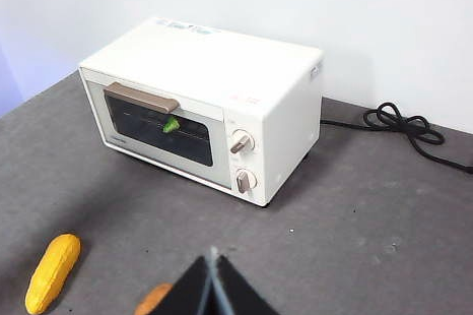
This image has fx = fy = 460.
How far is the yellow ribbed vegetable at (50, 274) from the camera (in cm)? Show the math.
Physical span ~ 13.0 cm
Edges: (29, 314), (73, 234)
Span in the image = sqrt((73 - 29)**2 + (314 - 234)**2) = 91 px
Depth = focal length * physical span / span in the image = 460 * 13.0 / 91 = 65.7 cm
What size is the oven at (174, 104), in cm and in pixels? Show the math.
Physical span ~ 42.4 cm
Edges: (84, 87), (319, 133)
Span in the image = sqrt((319 - 84)**2 + (133 - 87)**2) = 239 px
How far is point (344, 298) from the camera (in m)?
0.629
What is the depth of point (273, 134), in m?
0.666
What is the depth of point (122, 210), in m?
0.789
